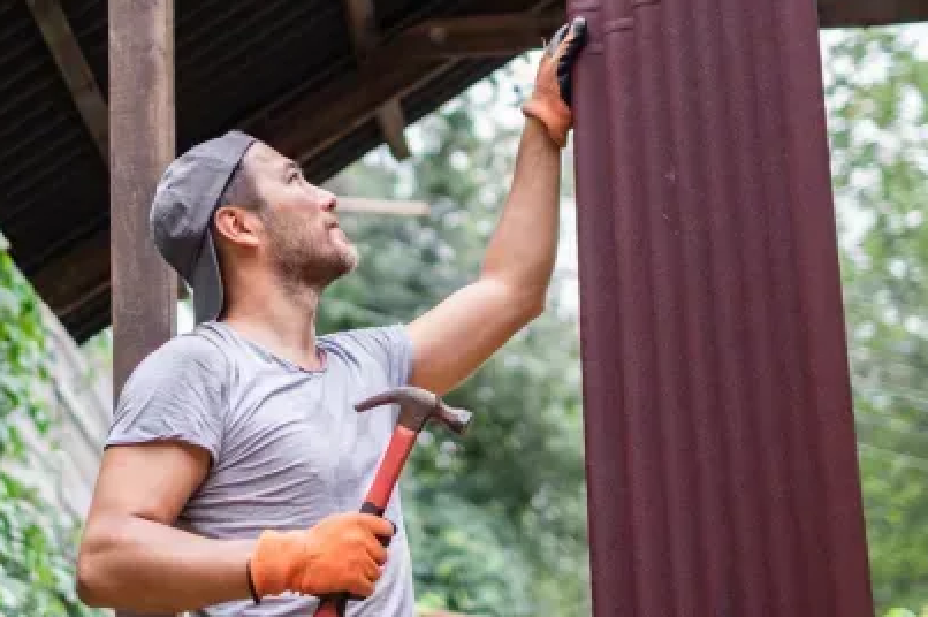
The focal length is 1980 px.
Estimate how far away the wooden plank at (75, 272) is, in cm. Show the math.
Edge pixels: (39, 293), (110, 245)
Real span ≈ 25.9 cm
Span in the image = √((110 − 39)² + (293 − 245)²) = 86 px
Distance from the camera = focal length × real span ÷ span in the image = 1980 × 25.9 ÷ 86 = 596.3 cm
